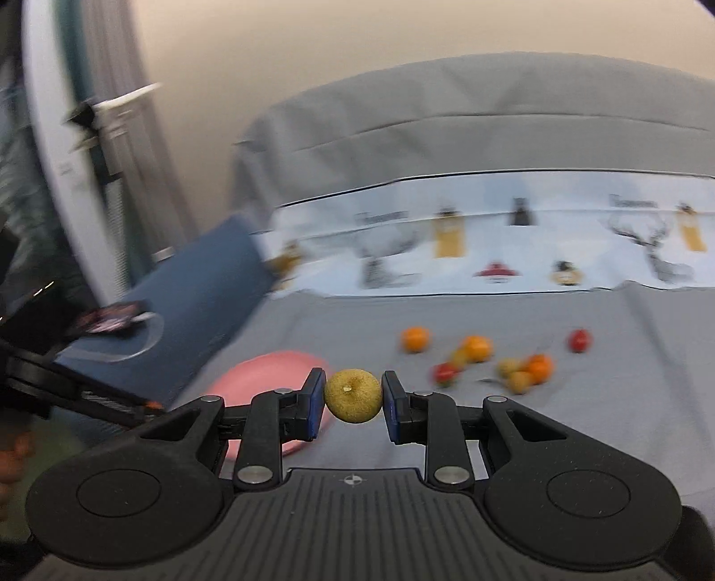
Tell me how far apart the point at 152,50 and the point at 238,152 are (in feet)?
2.345

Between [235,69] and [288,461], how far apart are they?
41.22 inches

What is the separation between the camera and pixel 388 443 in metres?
0.360

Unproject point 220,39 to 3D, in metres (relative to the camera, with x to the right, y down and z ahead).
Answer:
(-0.426, -0.820, 0.755)

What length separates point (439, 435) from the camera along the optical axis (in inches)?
2.90

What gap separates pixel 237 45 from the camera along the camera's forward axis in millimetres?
759

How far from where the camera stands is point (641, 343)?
353 mm

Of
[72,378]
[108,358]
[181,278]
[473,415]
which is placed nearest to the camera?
[473,415]

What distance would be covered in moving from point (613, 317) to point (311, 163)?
0.702 meters

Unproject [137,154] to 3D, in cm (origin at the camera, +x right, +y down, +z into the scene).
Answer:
(-71.9, -47.9, 85.7)

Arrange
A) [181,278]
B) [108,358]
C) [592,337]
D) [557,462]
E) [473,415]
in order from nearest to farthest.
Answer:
1. [557,462]
2. [473,415]
3. [108,358]
4. [592,337]
5. [181,278]

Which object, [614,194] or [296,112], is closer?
[614,194]

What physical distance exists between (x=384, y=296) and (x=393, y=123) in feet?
1.236

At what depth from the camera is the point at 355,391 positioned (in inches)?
4.77

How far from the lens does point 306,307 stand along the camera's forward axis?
659 mm

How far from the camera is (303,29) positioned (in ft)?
2.284

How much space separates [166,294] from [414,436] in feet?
1.793

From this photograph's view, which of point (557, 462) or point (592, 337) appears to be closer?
point (557, 462)

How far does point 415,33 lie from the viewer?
2.079 feet

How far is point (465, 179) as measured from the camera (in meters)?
0.657

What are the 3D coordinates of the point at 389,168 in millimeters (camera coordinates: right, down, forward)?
(75, -286, 692)

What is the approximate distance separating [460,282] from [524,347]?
0.699 ft

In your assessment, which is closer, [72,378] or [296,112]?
[72,378]
